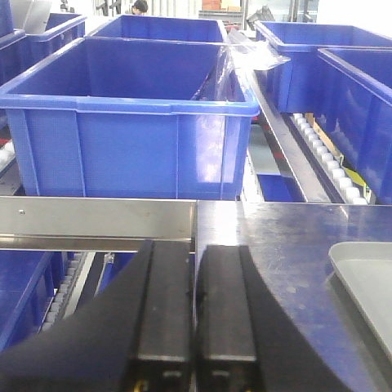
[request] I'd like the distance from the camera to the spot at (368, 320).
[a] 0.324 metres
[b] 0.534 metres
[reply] [a] 0.324 metres
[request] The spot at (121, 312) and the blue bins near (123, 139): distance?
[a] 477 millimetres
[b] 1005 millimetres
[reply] [a] 477 millimetres
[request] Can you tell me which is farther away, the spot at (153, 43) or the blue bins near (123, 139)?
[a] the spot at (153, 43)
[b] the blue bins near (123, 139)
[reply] [a] the spot at (153, 43)
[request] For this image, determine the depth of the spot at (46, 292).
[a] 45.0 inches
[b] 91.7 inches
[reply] [a] 45.0 inches
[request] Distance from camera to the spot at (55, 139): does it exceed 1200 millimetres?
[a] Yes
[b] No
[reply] [b] No
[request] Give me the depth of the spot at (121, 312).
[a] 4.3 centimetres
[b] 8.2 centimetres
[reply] [b] 8.2 centimetres
